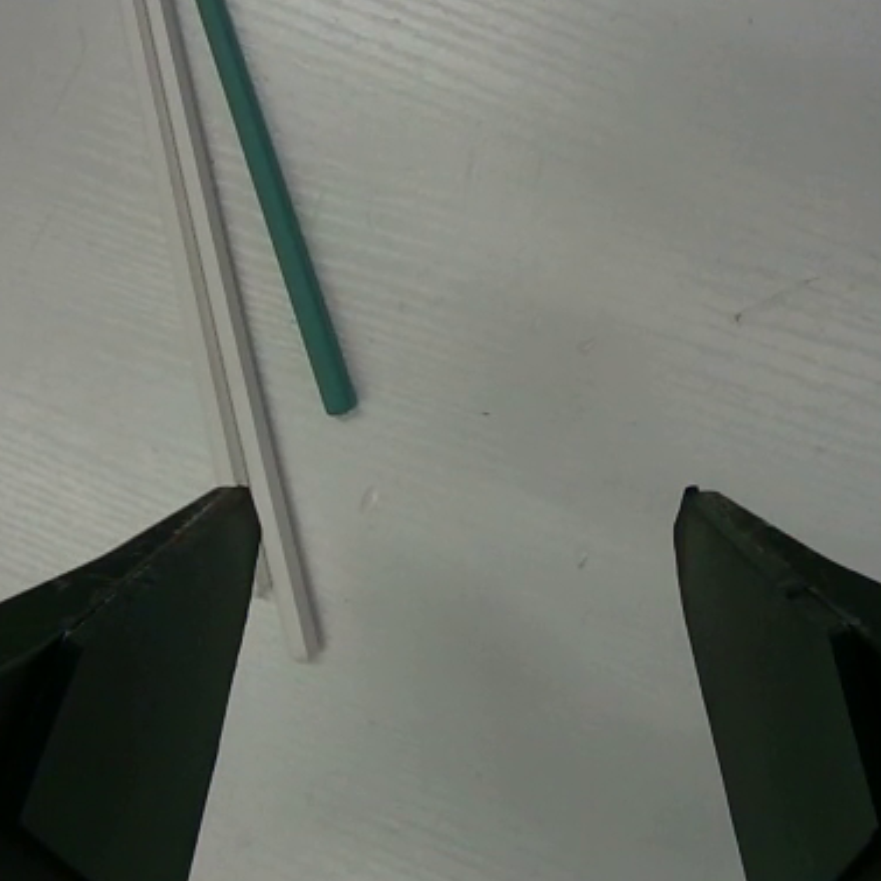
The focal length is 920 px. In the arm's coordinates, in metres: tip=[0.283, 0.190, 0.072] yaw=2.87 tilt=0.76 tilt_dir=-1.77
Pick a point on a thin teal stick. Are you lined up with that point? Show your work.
Thin teal stick: at (315, 327)
Spot straight below the gripper: (486, 439)
Offset right in the picture ≈ -0.040 m
Offset up in the picture ≈ 0.026 m
Picture right, in the arm's axes = (cos(yaw), sin(yaw)) = (cos(2.87), sin(2.87)) = (-0.963, 0.268)
Picture up, in the arm's axes = (-sin(yaw), cos(yaw)) = (-0.268, -0.963)
Move = offset right * picture right + offset up * picture up = -0.040 * (-0.963, 0.268) + 0.026 * (-0.268, -0.963) = (0.032, -0.036) m
Target = tip + move = (0.283, 0.190) + (0.032, -0.036) = (0.315, 0.154) m
Distance to move = sqrt(0.032^2 + (-0.036)^2) = 0.048 m
Lined up (within 0.02 m)? 0.048 >= 0.02, so no
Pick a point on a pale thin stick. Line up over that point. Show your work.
Pale thin stick: at (243, 448)
Spot straight below the gripper: (486, 439)
Offset right in the picture ≈ -0.059 m
Offset up in the picture ≈ -0.003 m
Picture right, in the arm's axes = (cos(yaw), sin(yaw)) = (cos(2.87), sin(2.87)) = (-0.963, 0.268)
Picture up, in the arm's axes = (-sin(yaw), cos(yaw)) = (-0.268, -0.963)
Move = offset right * picture right + offset up * picture up = -0.059 * (-0.963, 0.268) + (-0.003) * (-0.268, -0.963) = (0.058, -0.013) m
Target = tip + move = (0.283, 0.190) + (0.058, -0.013) = (0.341, 0.177) m
Distance to move = sqrt(0.058^2 + (-0.013)^2) = 0.059 m
Lined up before moving (within 0.02 m)? 0.059 >= 0.02, so no
